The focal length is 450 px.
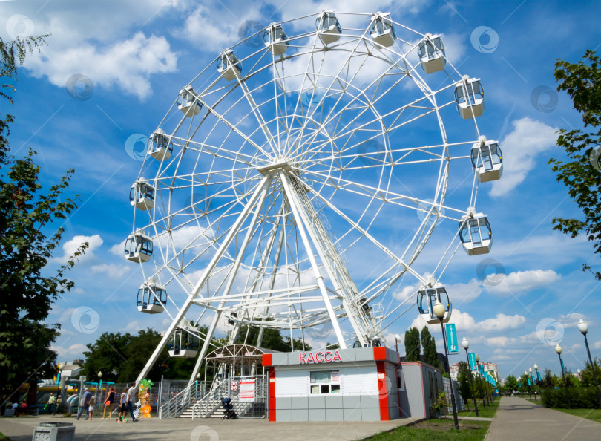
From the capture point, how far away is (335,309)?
2427 cm

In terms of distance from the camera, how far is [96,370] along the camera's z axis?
6216 centimetres

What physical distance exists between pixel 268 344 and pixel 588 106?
60.4 m

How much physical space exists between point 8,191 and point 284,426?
12468mm

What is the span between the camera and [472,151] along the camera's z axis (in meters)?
21.2

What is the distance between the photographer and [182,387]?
86.3 ft

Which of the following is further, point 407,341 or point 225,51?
point 407,341

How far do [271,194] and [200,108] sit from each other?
745 cm

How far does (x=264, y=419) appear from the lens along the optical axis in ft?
73.0

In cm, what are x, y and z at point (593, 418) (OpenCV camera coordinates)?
(1265, 852, 1930)

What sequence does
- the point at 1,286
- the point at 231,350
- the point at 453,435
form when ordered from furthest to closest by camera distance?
the point at 231,350 > the point at 453,435 > the point at 1,286

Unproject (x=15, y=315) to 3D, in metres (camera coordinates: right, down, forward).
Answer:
(-6.31, 2.11, 9.90)

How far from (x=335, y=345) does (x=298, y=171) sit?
64.1 feet

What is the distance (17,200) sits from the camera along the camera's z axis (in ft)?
32.4

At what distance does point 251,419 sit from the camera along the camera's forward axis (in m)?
22.4

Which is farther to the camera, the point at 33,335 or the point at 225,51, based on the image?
the point at 225,51

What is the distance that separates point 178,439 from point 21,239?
23.4 ft

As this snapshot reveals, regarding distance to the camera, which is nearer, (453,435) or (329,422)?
(453,435)

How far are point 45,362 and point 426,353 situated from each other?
69201mm

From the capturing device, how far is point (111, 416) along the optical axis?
82.6 feet

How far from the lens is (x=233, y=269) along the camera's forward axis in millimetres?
25531

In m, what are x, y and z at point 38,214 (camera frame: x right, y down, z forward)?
(-5.73, -0.14, 9.78)

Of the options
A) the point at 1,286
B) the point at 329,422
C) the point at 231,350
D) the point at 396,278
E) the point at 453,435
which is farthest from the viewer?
the point at 231,350
